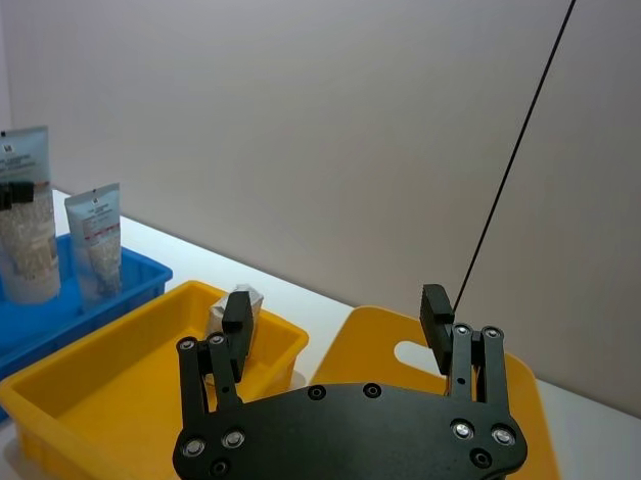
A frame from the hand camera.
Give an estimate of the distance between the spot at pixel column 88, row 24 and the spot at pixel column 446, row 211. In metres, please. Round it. Approximately 0.67 metres.
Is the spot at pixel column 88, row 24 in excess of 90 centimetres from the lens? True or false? false
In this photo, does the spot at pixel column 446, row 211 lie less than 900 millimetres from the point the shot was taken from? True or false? true
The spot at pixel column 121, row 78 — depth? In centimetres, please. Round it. The spot at pixel column 121, row 78 sits about 69 centimetres away.
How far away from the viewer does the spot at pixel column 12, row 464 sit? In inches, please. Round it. Somewhere near 13 inches.
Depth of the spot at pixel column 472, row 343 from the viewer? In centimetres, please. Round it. I'd estimate 15 centimetres.
